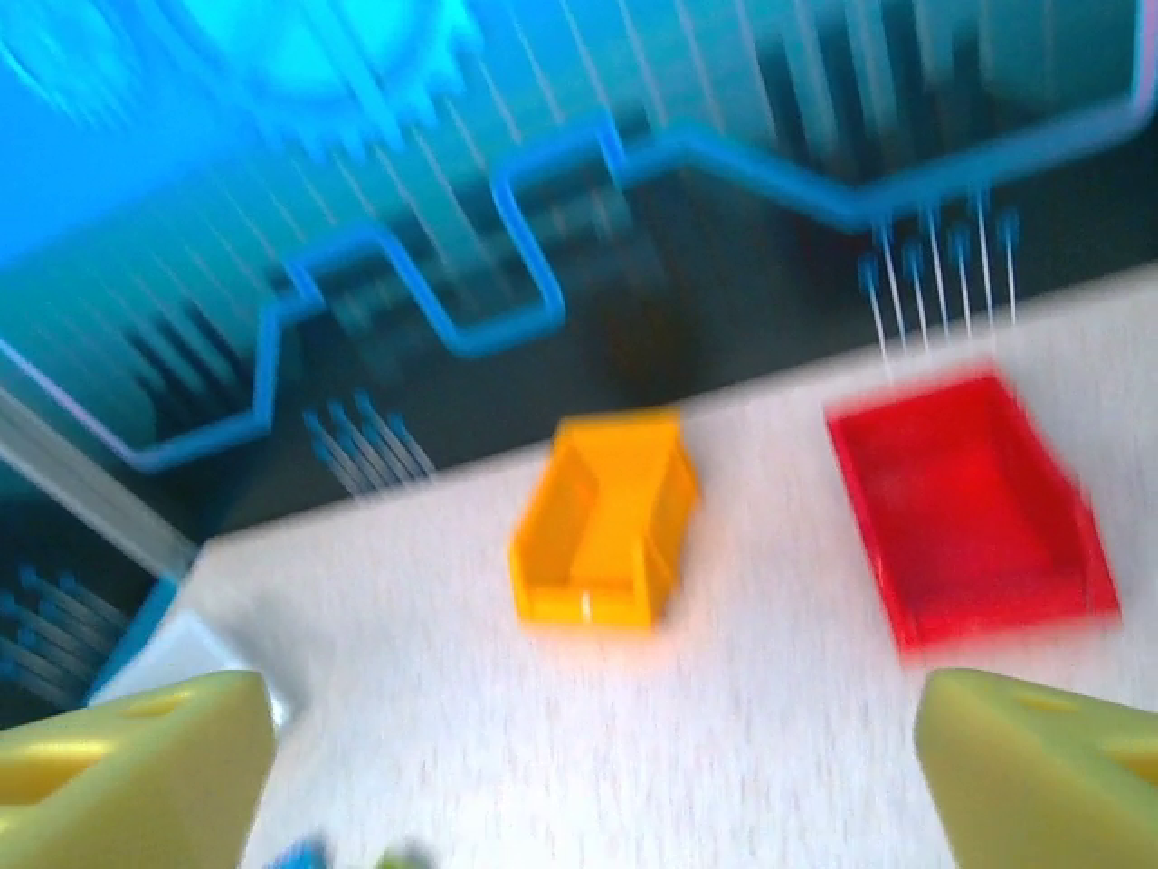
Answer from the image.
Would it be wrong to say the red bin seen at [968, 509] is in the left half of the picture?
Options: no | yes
yes

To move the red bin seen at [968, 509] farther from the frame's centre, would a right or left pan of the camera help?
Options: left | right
left

